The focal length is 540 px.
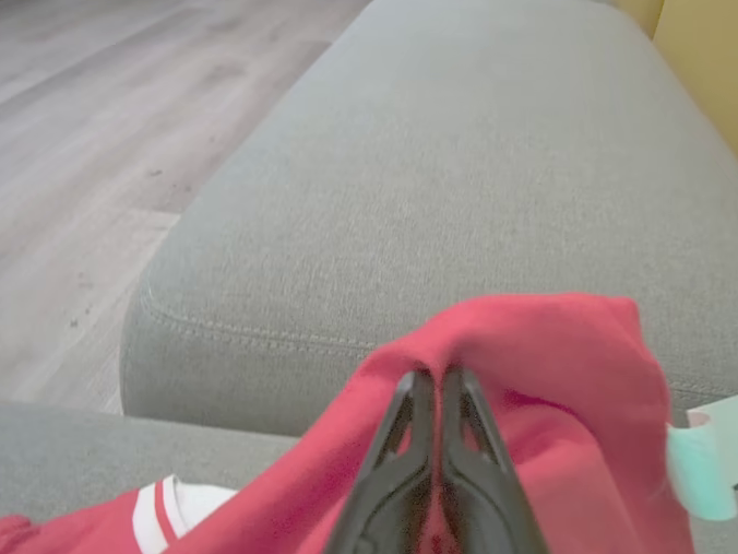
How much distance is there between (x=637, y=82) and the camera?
691 mm

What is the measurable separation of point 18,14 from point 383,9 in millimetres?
1928

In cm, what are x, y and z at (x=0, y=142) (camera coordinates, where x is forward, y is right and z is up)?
(136.9, -84.7, 30.5)

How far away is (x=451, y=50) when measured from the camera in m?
0.73

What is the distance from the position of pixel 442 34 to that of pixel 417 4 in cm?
19.8

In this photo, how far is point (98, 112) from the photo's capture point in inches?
59.68

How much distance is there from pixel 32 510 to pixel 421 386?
20.2 cm

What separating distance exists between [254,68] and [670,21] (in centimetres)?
121.6

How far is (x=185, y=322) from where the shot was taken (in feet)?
1.23

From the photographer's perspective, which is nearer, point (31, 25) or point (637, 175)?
point (637, 175)

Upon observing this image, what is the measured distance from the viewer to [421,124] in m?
0.54

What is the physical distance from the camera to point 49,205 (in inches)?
45.08

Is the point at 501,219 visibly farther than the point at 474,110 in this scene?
No

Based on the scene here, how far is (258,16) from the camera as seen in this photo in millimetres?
2282

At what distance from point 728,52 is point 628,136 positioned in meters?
0.36

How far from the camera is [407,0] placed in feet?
3.27

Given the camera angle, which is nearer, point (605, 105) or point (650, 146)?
point (650, 146)

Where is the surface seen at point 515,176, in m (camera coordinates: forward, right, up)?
(0.459, 0.125, 0.085)

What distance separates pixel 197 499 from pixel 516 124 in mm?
464

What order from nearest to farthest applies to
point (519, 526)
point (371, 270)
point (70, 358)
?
point (519, 526)
point (371, 270)
point (70, 358)

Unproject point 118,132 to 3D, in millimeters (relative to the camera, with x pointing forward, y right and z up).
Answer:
(1412, -597, 341)

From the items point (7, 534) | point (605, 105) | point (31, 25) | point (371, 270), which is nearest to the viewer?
point (7, 534)

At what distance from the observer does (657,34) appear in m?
1.09
